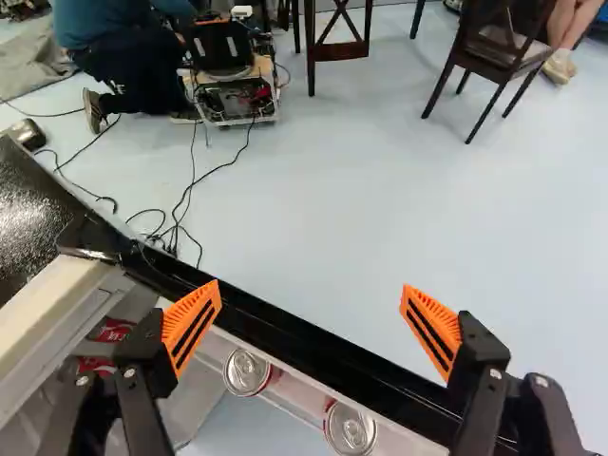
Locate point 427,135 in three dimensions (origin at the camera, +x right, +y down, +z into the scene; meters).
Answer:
(0.752, -0.670, 1.487)

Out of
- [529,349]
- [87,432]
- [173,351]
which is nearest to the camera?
[87,432]

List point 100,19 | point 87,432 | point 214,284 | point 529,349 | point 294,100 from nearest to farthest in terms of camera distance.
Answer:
1. point 87,432
2. point 214,284
3. point 529,349
4. point 100,19
5. point 294,100

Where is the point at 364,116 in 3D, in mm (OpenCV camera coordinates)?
(364, -864, 1619)

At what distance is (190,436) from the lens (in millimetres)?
724

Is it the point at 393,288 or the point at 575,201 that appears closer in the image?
the point at 393,288

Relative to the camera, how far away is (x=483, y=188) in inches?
49.47

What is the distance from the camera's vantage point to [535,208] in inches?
46.38

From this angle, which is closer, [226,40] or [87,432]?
[87,432]

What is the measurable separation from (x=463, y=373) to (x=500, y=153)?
1.761 m

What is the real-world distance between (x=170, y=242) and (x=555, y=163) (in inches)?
88.50

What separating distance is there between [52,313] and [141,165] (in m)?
1.622

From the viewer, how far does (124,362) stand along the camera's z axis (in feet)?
0.329

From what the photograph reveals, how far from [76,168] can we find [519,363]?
104.32 inches

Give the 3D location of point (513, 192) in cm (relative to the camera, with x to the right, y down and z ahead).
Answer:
(110.0, -24.8, 123.6)

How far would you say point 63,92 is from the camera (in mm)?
1927

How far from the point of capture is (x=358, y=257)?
1.096 metres

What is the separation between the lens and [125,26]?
3.788 feet

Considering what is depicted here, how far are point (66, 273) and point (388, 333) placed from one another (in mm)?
959

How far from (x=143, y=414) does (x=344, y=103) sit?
197.2 cm

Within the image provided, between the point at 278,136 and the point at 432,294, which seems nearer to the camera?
the point at 432,294

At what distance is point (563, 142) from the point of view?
1.408 meters

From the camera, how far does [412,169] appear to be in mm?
1354
